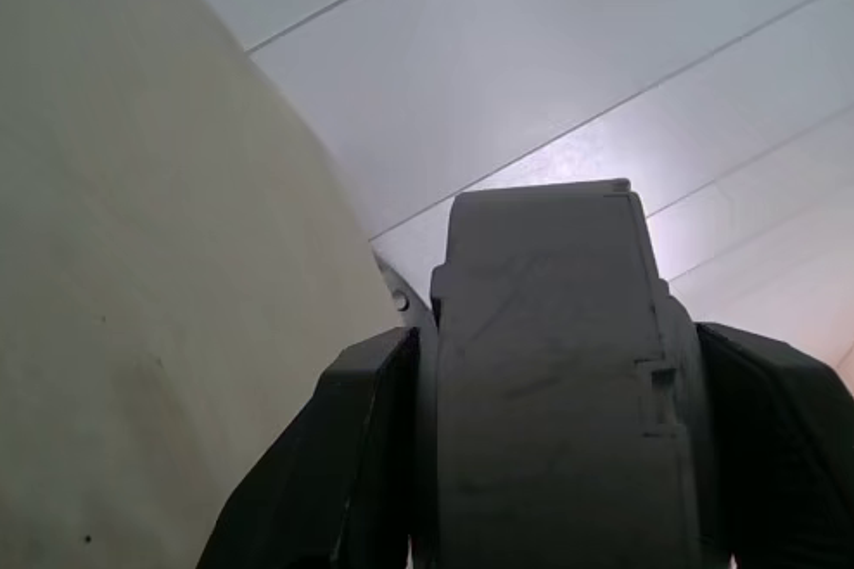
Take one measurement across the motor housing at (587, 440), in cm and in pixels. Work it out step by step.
True span ≈ 3.3 cm
Endpoints: (436, 440), (711, 440)
Span in the image = 711 - 436 = 275 px
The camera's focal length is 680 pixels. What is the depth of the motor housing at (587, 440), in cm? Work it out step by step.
Distance from the camera = focal length · true span / span in the image = 680 · 3.3 / 275 = 8.2 cm
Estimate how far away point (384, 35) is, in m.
0.697
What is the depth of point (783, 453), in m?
0.071
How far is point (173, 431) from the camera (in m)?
0.227
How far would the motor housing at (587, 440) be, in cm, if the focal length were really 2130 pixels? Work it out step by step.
Distance from the camera = focal length · true span / span in the image = 2130 · 3.3 / 275 = 25.6 cm
